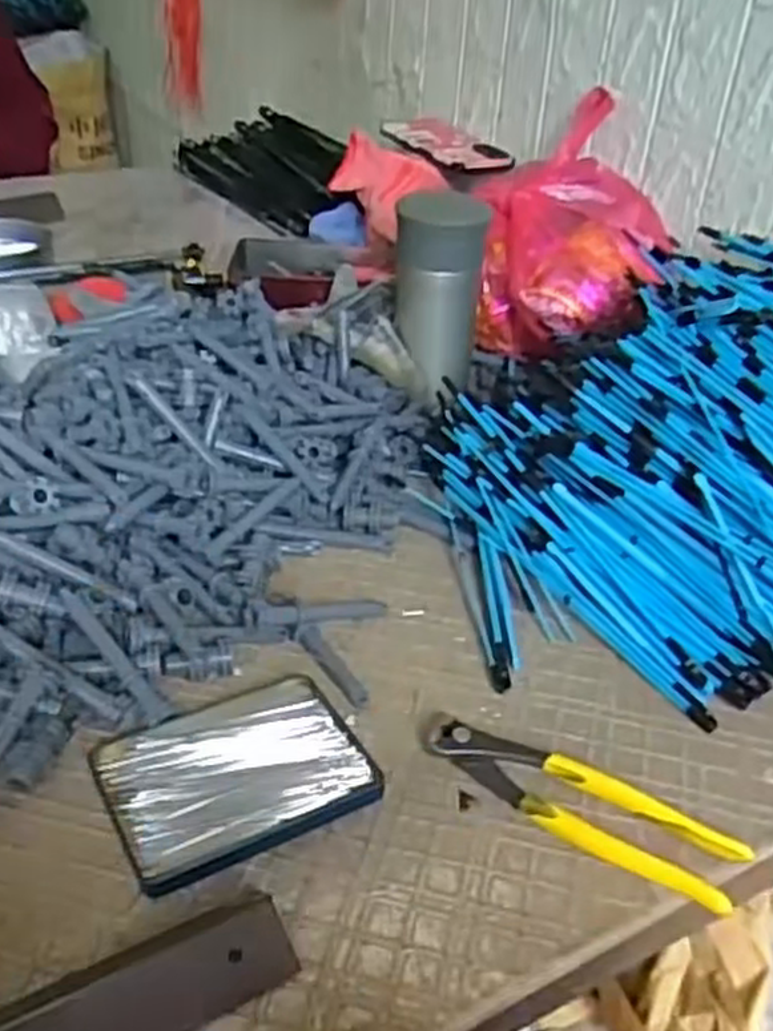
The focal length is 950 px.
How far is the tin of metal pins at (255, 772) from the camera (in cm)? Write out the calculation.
Opposite edges: (112, 826), (348, 725)
Actual size across the view: about 13.3 cm
Apparent size = sqrt((348 - 112)^2 + (826 - 725)^2) = 257 px
Depth = focal length * actual size / apparent size = 950 * 13.3 / 257 = 49.2 cm
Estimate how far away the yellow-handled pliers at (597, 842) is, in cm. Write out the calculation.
Opposite edges: (423, 744), (730, 900)
Actual size across the view: about 17.8 cm
Apparent size = sqrt((730 - 423)^2 + (900 - 744)^2) = 344 px
Depth = focal length * actual size / apparent size = 950 * 17.8 / 344 = 49.2 cm
